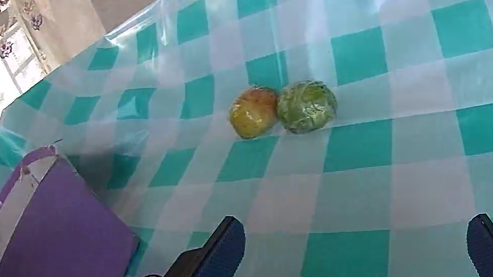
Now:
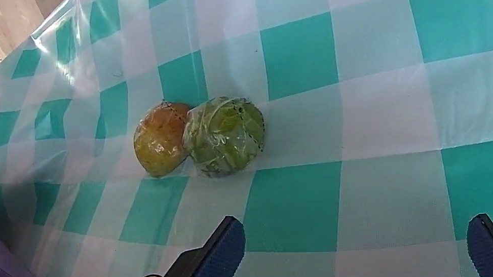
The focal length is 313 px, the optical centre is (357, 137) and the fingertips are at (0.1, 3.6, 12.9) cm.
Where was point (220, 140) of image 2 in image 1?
[309, 105]
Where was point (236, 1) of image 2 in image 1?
[313, 17]
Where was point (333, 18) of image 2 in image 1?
[382, 30]
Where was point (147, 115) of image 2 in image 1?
[243, 93]
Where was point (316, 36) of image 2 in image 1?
[371, 42]
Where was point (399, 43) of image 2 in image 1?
[427, 46]
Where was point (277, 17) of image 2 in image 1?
[343, 29]
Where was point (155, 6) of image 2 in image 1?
[244, 18]
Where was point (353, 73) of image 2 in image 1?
[397, 66]
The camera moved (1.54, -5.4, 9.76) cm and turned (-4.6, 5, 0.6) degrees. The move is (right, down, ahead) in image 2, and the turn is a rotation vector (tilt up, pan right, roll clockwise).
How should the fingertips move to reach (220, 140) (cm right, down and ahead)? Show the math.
Same point in image 1: (309, 105)
Lens distortion: small
With the camera's turn undone = (309, 105) rotated by (4.6, -5, -0.6) degrees = (279, 79)
Disparity in y = 79 - 140 = -61 px
Pixels from centre = 79 - 137 = -58 px
Depth = (focal length * move down - pixels from centre * move ahead) / disparity = (313 * (-5.4) - (-58) * 9.76) / (-61) = (-1690.2 - (-566.08)) / (-61) = -1124.12 / (-61) = 18.4 cm
Right of the camera ~ -8.6 cm
Down from the camera ~ 0.2 cm
From the fingertips = (right, down, depth) - fingertips = (-8.6, 0.2, 18.4) - (0.1, 3.6, 12.9) = (-8.7, -3.4, 5.5) cm
Between the fingers? no
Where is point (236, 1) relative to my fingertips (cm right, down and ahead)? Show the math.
Same point in image 1: (313, 17)
Lens distortion: too large to triangulate
Estimated depth ~ 21.9 cm
Right of the camera ~ -9.6 cm
Down from the camera ~ -10.9 cm
From the fingertips = (right, down, depth) - fingertips = (-9.6, -10.9, 21.9) - (0.1, 3.6, 12.9) = (-9.7, -14.5, 9.0) cm
Between the fingers? no
